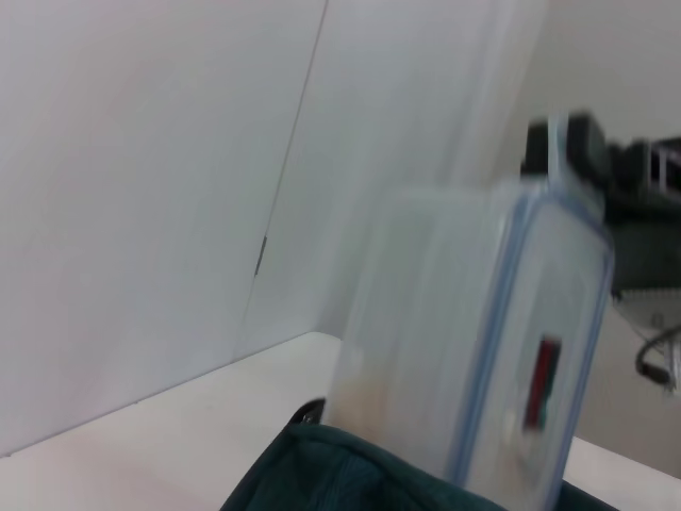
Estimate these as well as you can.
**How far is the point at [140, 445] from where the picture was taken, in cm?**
approx. 50.4 cm

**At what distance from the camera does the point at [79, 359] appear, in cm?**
approx. 46.6 cm

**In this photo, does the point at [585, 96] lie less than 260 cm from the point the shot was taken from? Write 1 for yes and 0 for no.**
1

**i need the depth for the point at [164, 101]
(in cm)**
approx. 44.8 cm

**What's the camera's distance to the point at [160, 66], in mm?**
approx. 432 mm

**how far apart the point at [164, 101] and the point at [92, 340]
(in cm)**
approx. 17.8 cm

